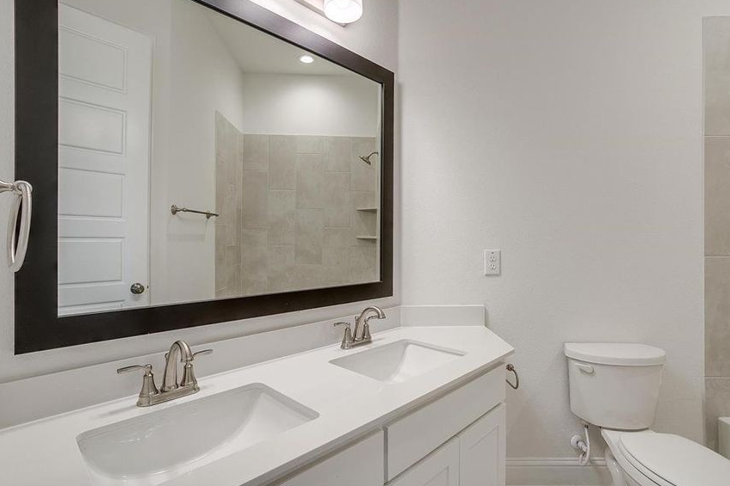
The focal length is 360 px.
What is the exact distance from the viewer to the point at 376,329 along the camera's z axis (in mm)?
1566

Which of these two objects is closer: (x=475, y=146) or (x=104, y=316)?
(x=104, y=316)

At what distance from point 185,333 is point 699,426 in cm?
225

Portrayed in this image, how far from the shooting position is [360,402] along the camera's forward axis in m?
0.86

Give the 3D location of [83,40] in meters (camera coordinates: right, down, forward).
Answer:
(-0.65, -0.47, 0.85)

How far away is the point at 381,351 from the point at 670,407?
4.76 feet

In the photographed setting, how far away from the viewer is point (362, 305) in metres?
1.55

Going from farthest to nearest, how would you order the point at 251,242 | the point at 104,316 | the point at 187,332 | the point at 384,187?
1. the point at 384,187
2. the point at 251,242
3. the point at 187,332
4. the point at 104,316

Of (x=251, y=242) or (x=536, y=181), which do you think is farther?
(x=536, y=181)

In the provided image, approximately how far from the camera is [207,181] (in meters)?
1.11

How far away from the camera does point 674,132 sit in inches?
66.2

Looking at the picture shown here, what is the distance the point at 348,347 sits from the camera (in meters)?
1.32

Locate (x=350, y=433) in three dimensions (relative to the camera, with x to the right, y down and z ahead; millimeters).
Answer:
(-29, 391, 732)

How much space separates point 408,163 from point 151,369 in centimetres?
133

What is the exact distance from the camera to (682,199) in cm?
167

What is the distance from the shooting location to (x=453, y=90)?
5.69 ft

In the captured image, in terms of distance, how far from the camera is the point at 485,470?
119 centimetres

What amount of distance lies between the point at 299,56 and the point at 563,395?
189 cm

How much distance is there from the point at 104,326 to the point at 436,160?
143 cm

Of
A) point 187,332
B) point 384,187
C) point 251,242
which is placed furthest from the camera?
point 384,187

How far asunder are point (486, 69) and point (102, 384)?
1.89 meters

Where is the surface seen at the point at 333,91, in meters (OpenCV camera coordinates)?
(-0.12, -0.60, 1.45)
